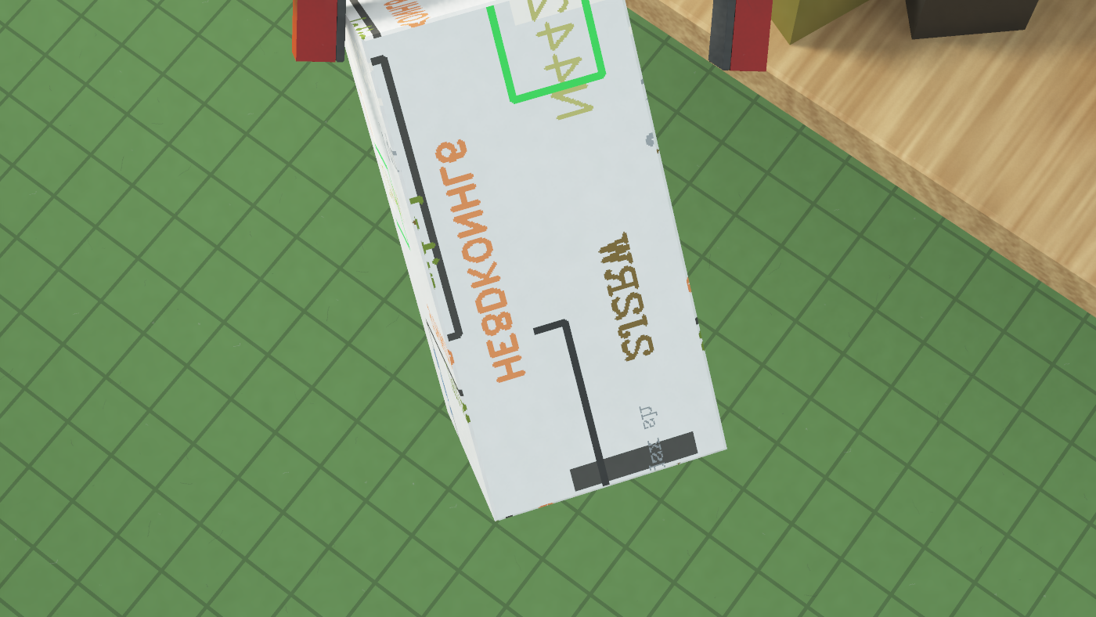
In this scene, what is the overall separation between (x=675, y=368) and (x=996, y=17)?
416mm

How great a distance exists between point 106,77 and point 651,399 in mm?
1319

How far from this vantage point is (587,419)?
0.48 m

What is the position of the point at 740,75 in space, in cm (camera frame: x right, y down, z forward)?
(8.7, -10.4, 87.5)

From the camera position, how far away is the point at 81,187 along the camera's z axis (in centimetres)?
168.5

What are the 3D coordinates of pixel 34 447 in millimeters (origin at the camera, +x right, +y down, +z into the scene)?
(-424, 115, 1610)

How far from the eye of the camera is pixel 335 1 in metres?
0.47

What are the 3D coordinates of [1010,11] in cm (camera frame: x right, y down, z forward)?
(19.8, -12.8, 83.8)

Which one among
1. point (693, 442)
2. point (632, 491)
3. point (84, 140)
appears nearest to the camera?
point (693, 442)

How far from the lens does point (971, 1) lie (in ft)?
2.71

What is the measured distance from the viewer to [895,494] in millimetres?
1584

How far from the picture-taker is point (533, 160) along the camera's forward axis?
462mm

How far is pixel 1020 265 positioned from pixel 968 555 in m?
0.76

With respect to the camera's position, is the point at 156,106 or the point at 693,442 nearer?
the point at 693,442

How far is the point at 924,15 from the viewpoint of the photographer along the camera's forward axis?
834mm

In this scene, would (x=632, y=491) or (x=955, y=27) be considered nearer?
(x=955, y=27)

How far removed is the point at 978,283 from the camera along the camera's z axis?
1.64m

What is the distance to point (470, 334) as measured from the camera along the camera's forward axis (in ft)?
1.55

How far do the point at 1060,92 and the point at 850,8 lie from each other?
3.85 inches

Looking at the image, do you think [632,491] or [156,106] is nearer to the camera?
[632,491]

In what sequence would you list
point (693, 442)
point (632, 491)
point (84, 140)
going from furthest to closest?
point (84, 140)
point (632, 491)
point (693, 442)

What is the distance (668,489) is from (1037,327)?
0.34 metres

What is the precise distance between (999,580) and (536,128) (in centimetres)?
118.8
